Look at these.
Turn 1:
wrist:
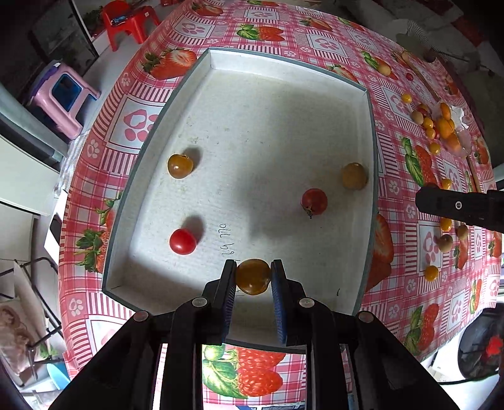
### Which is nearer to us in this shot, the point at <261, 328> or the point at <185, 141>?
The point at <261, 328>.

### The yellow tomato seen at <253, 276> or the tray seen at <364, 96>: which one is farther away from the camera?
The tray.

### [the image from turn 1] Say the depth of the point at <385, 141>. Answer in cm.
20.7cm.

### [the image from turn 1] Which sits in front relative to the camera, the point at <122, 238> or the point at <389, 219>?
The point at <122, 238>.

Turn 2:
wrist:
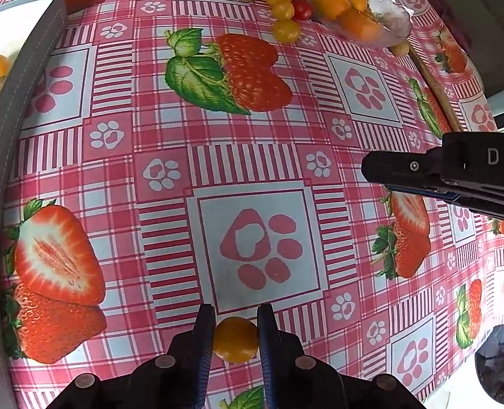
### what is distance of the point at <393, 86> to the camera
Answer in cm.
23.1cm.

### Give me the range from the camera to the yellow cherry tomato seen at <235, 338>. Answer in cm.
10.6cm.

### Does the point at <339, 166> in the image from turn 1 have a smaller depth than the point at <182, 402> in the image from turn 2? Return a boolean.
False

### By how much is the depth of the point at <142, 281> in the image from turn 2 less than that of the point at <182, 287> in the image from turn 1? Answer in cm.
3.2cm.

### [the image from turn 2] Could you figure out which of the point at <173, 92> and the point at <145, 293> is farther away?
The point at <173, 92>.

